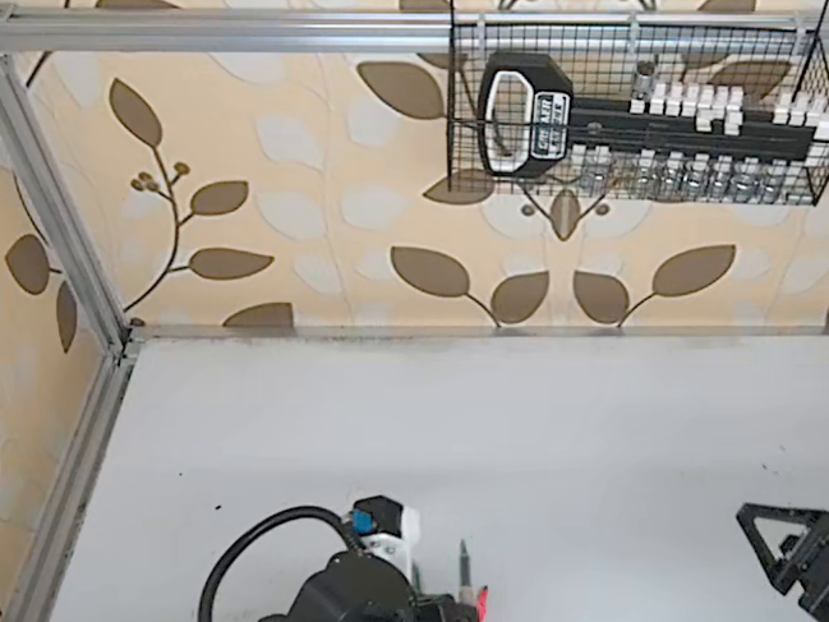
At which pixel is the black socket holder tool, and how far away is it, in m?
(532, 123), 0.853 m
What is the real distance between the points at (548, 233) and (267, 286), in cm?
36.7
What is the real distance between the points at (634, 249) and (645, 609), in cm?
45.0
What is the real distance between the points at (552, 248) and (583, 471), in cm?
28.6
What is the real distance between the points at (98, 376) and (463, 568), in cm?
71.0
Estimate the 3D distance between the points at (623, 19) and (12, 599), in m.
0.897
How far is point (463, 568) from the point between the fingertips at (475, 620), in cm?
4.4
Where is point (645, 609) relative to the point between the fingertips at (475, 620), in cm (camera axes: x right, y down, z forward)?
17.0, 3.0, 20.2
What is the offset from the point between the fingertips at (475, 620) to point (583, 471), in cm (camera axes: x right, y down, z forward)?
11.4, -10.8, 30.7
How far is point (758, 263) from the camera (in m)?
1.177
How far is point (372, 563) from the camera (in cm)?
59.7
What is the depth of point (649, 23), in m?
0.917
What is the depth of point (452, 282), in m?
1.197
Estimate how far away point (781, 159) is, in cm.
86.4
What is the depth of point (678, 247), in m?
1.181
